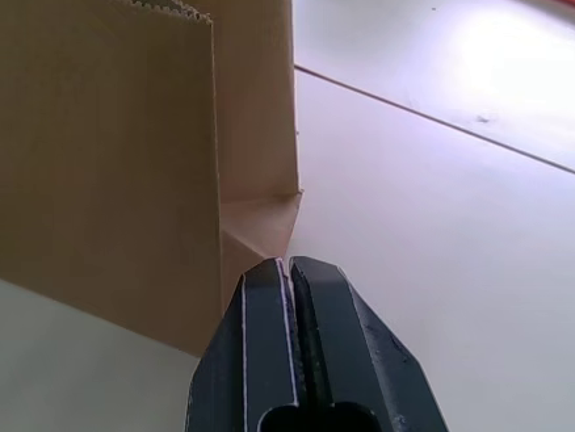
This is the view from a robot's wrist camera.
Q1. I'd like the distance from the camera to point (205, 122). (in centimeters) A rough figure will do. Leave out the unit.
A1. 12

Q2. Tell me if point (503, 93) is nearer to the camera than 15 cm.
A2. No

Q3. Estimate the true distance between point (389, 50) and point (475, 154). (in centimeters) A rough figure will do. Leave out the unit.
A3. 11

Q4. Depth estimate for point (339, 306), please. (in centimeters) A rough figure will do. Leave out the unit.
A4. 7

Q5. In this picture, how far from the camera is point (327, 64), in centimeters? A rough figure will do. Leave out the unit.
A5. 35

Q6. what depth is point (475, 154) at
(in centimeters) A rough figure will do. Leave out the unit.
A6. 31

